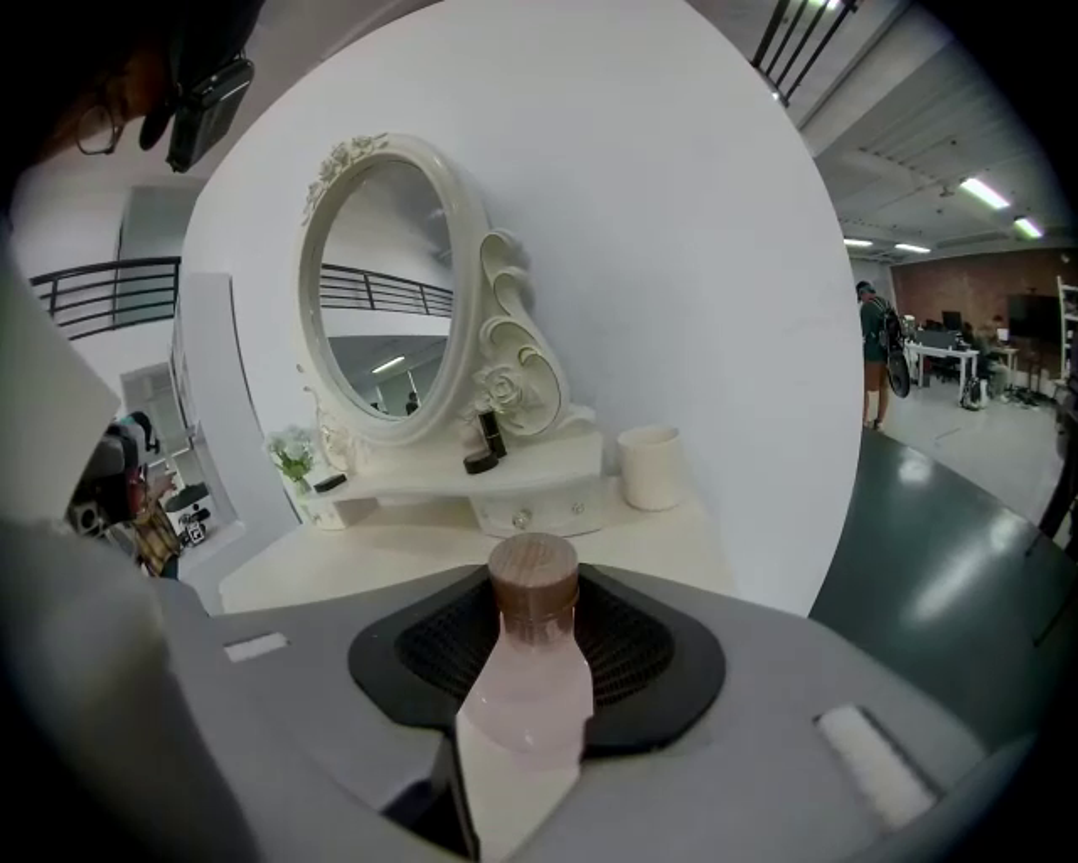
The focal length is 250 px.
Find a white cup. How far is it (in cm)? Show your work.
Location: (649, 469)
Opposite edges: (620, 472), (682, 465)
Span in pixels = √((682 - 620)² + (472 - 465)²) = 62 px
Physical span ≈ 8.0 cm
Depth = focal length · physical span / span in pixels = 250 · 8.0 / 62 = 32.3 cm
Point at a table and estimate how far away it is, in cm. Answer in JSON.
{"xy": [336, 570], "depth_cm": 33.9}
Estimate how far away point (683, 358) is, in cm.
34.1
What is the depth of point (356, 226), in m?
2.29
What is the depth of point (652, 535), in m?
0.28
